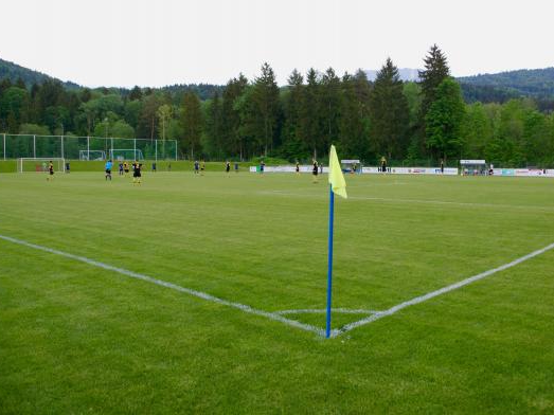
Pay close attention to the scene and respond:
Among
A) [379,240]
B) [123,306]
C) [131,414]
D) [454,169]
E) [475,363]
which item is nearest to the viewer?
[131,414]

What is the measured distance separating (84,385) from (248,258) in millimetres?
5354

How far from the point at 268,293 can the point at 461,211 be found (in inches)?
505

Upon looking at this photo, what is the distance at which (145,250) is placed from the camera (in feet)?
34.2

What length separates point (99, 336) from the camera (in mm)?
5503

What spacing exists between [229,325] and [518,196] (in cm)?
2367

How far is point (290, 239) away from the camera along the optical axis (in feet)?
38.6

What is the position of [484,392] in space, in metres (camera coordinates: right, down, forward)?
(1.77, 1.57, 4.10)

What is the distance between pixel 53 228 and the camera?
13674 mm

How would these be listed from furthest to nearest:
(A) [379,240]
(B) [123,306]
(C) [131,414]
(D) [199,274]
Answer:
1. (A) [379,240]
2. (D) [199,274]
3. (B) [123,306]
4. (C) [131,414]

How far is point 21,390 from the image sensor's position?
4.26m

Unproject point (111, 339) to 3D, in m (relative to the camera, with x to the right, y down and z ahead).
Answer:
(-1.82, 1.46, 5.41)

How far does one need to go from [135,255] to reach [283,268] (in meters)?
3.19

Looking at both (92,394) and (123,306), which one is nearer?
(92,394)

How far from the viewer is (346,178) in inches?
1967

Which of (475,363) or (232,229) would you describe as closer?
(475,363)

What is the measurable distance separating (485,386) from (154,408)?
111 inches

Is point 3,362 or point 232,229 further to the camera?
point 232,229

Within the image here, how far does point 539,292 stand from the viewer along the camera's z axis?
23.2 feet

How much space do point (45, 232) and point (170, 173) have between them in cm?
5654

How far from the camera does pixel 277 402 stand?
157 inches

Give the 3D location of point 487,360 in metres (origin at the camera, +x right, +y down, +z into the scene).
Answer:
(2.07, 1.50, 4.73)

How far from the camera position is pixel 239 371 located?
15.0ft
